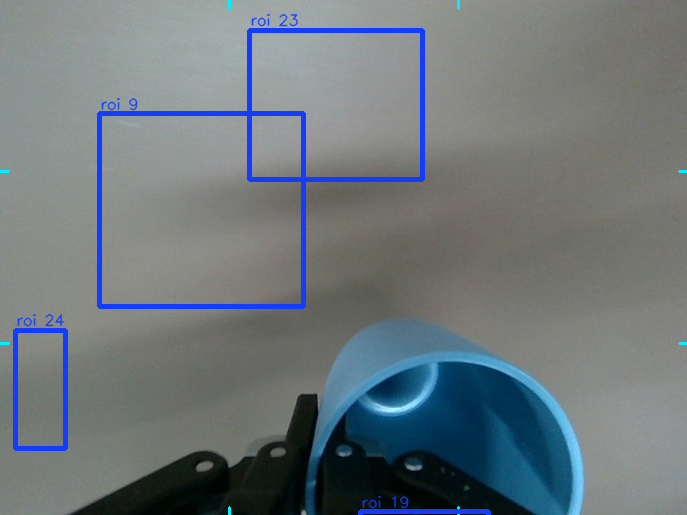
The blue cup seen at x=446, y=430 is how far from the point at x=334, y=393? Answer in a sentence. Measured in 3D, the distance from the point at x=334, y=393 to the blue cup seen at x=446, y=430 is 0.085 m.
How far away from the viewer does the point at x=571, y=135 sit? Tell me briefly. The point at x=571, y=135 sits 0.266 m from the camera.
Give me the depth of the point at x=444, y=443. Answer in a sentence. The z-distance from the camera to the point at x=444, y=443 is 0.196 m.
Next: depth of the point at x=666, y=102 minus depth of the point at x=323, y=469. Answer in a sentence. Measured from the camera, the point at x=666, y=102 sits behind the point at x=323, y=469 by 0.156 m.
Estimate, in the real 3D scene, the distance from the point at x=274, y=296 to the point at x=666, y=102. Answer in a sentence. The real-world distance between the point at x=274, y=296 and the point at x=666, y=102 is approximately 0.285 m.
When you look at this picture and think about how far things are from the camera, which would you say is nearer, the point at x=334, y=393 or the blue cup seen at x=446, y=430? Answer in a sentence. The nearer to the camera, of the point at x=334, y=393 and the blue cup seen at x=446, y=430, is the point at x=334, y=393.
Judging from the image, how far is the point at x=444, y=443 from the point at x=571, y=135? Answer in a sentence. The segment joining the point at x=444, y=443 and the point at x=571, y=135 has a length of 0.207 m.
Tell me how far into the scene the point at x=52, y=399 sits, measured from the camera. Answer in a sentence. The estimated depth of the point at x=52, y=399 from the camera is 0.287 m.
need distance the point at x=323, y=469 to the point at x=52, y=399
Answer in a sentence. From the point at x=323, y=469 to the point at x=52, y=399 it is 0.270 m.
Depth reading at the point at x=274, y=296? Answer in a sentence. The distance between the lens and the point at x=274, y=296 is 0.281 m.
